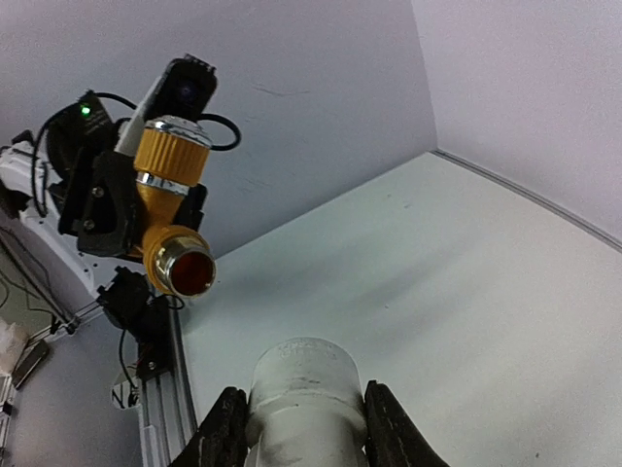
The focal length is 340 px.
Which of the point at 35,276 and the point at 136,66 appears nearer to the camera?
the point at 136,66

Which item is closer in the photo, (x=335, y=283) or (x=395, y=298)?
(x=395, y=298)

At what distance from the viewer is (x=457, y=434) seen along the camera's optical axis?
12.01 inches

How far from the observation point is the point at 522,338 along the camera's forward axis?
36.4cm

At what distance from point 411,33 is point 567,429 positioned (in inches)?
32.66

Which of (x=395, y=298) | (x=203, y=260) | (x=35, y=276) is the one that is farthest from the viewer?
(x=35, y=276)

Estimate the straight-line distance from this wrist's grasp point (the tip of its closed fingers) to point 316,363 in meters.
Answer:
0.012

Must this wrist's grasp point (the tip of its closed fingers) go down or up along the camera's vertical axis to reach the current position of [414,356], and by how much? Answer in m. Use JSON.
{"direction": "down", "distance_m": 0.111}

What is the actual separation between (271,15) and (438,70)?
41.2 cm

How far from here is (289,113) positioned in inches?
26.57

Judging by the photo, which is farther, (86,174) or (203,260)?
(86,174)

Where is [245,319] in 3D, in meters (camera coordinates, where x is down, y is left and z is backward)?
(0.148, 0.102, -0.564)

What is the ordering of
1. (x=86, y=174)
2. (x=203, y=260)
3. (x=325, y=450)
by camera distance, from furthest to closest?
1. (x=86, y=174)
2. (x=203, y=260)
3. (x=325, y=450)

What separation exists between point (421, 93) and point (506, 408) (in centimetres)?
73.2

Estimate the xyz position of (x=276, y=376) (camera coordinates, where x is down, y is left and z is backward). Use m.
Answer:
(0.042, 0.008, -0.093)

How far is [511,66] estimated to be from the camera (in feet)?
1.626

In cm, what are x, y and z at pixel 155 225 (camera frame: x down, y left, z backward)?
(-0.4, 6.9, -14.5)

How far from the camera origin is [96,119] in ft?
0.787

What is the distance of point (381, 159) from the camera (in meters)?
0.812

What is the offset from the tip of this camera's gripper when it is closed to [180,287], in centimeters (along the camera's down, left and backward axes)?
(-3.1, 4.9, -2.5)

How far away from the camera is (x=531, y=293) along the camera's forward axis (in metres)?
0.410

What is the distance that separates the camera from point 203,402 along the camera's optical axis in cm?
44.6

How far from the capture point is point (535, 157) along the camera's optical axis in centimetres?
55.2

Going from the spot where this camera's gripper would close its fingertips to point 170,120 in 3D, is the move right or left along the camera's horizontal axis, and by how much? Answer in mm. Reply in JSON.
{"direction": "left", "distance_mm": 71}

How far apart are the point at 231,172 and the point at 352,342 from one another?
42.6 cm

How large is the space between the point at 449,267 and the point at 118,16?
732 mm

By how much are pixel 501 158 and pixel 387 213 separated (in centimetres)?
30.1
